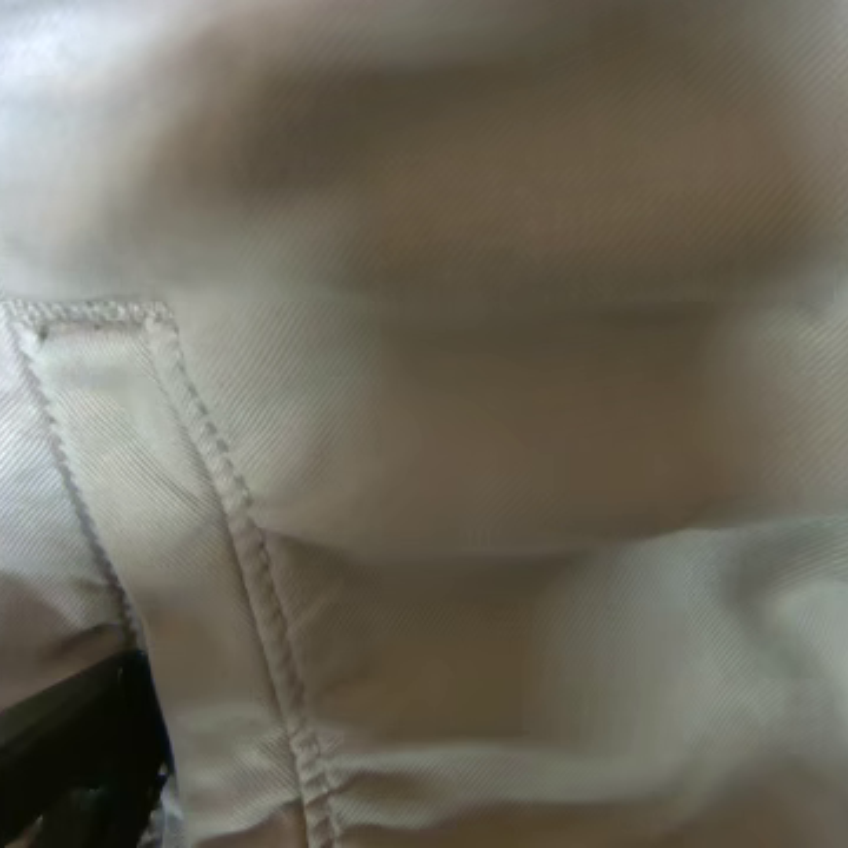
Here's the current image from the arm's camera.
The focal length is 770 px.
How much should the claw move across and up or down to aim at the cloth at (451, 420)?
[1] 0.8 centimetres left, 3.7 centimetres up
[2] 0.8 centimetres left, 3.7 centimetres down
1
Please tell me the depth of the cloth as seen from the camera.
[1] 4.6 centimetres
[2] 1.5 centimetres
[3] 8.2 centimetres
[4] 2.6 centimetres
3
